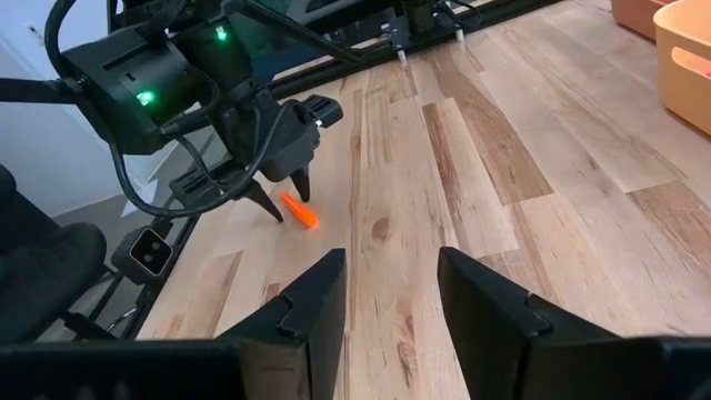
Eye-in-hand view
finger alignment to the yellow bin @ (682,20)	Right by 26.7 centimeters, up by 9.2 centimeters
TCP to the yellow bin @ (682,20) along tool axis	25.0 centimeters
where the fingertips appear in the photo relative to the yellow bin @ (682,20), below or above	Below
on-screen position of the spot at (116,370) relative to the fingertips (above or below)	Below
